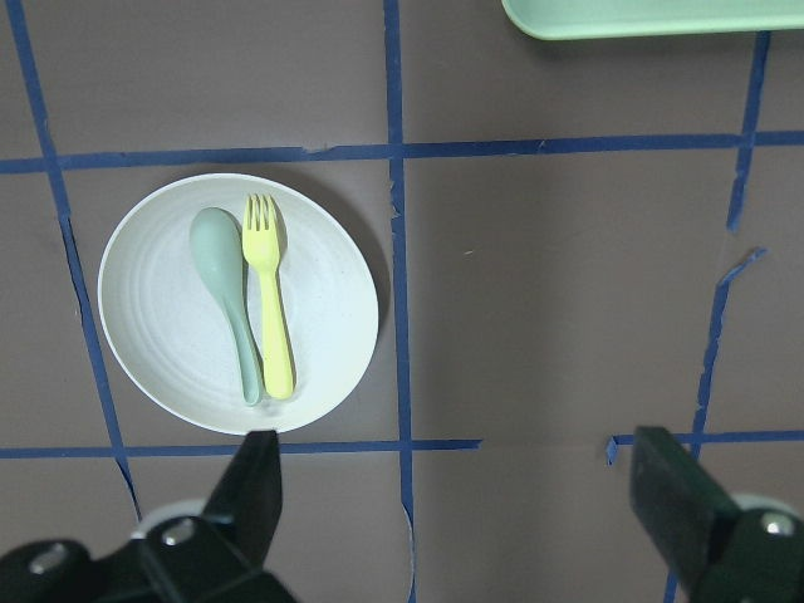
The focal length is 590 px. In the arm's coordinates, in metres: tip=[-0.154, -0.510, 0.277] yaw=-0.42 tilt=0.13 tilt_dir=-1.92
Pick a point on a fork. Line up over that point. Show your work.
Fork: pixel (260, 238)
Going straight down, the gripper lands at: (432, 228)
Offset right in the picture ≈ -0.119 m
Offset up in the picture ≈ -0.002 m
Picture right, in the arm's axes = (cos(yaw), sin(yaw)) = (cos(-0.42), sin(-0.42)) = (0.913, -0.408)
Picture up, in the arm's axes = (-sin(yaw), cos(yaw)) = (0.408, 0.913)
Move = offset right * picture right + offset up * picture up = -0.119 * (0.913, -0.408) + (-0.002) * (0.408, 0.913) = (-0.109, 0.047) m
New position = tip + move = (-0.154, -0.510) + (-0.109, 0.047) = (-0.263, -0.463) m
Distance to move = sqrt((-0.109)^2 + 0.047^2) = 0.119 m
Lined up already (within 0.02 m)? 0.119 >= 0.02, so no
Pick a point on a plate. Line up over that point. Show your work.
Plate: pixel (166, 329)
Going straight down, the gripper lands at: (432, 228)
Offset right in the picture ≈ -0.200 m
Offset up in the picture ≈ -0.072 m
Picture right, in the arm's axes = (cos(yaw), sin(yaw)) = (cos(-0.42), sin(-0.42)) = (0.913, -0.408)
Picture up, in the arm's axes = (-sin(yaw), cos(yaw)) = (0.408, 0.913)
Move = offset right * picture right + offset up * picture up = -0.200 * (0.913, -0.408) + (-0.072) * (0.408, 0.913) = (-0.212, 0.016) m
New position = tip + move = (-0.154, -0.510) + (-0.212, 0.016) = (-0.366, -0.494) m
Distance to move = sqrt((-0.212)^2 + 0.016^2) = 0.213 m
Lined up already (within 0.02 m)? 0.213 >= 0.02, so no
